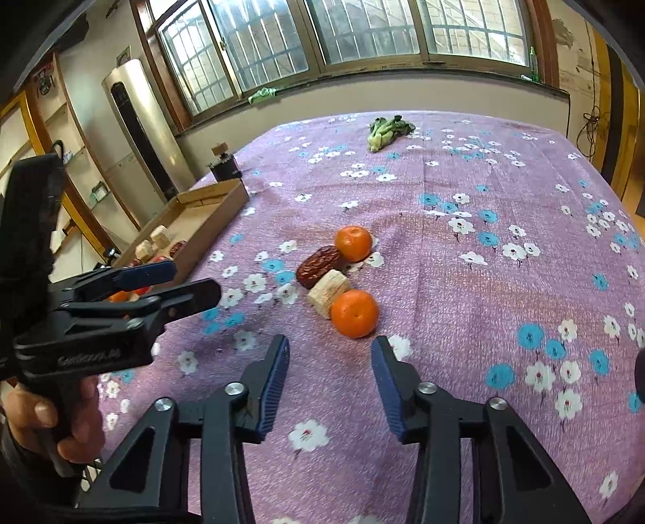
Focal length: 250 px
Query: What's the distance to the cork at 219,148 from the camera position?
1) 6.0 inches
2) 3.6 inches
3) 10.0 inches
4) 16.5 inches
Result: 4
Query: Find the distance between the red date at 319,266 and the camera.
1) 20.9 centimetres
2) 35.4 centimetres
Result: 1
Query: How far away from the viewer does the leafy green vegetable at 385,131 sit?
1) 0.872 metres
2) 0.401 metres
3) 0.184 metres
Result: 2
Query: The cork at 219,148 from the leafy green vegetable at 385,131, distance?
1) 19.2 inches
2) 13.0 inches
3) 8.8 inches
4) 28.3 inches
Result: 2
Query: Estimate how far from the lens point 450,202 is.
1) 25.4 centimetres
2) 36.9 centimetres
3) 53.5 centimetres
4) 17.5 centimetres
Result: 1
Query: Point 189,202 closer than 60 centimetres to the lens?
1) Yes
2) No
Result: 1
